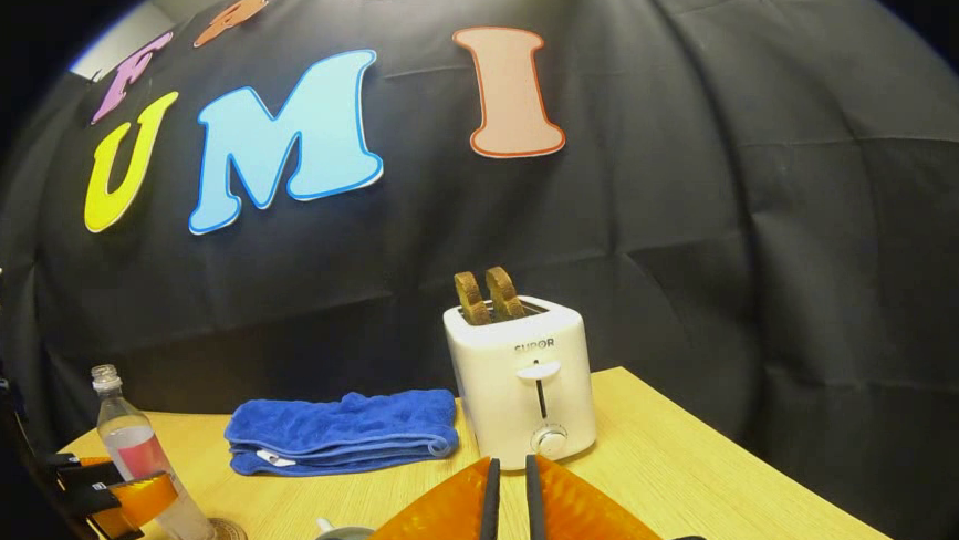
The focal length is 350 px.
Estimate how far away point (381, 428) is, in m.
0.38
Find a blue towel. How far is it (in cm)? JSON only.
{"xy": [361, 434], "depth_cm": 36.5}
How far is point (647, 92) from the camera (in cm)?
48.7
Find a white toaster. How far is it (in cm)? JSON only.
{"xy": [519, 356], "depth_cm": 29.4}
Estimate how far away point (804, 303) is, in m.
0.35
